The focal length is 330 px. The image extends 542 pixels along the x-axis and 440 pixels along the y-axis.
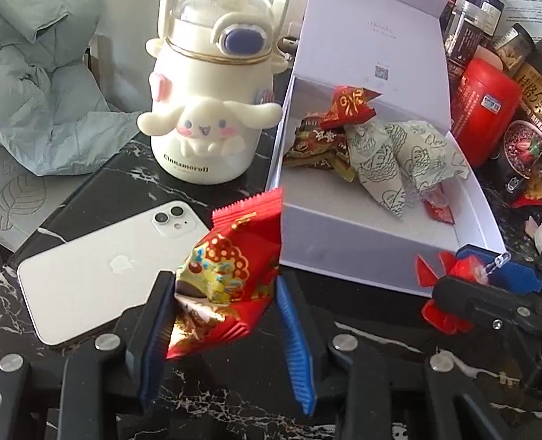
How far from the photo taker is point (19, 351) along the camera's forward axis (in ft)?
0.497

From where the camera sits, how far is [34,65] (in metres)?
0.532

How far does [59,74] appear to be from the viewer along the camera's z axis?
0.640 metres

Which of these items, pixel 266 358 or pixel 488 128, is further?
pixel 488 128

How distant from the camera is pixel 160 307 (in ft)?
0.313

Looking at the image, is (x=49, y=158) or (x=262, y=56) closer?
(x=262, y=56)

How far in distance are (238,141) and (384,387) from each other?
195mm

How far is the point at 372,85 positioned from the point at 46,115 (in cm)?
65.4

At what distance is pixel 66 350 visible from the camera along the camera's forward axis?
0.545ft

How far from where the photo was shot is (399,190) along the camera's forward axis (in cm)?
30.1

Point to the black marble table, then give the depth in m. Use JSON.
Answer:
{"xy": [215, 416], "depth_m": 0.168}

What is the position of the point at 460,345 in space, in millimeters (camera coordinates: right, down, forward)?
(169, 112, 239)

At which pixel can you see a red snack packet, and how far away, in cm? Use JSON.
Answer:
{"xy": [231, 272], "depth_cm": 11.4}

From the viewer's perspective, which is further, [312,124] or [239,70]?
[312,124]

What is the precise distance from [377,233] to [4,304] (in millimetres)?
265

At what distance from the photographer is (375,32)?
0.395 m

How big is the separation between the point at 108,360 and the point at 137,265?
152mm

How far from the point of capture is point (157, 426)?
154 millimetres

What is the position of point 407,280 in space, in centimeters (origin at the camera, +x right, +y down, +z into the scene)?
(11.4, 5.1, 25.4)
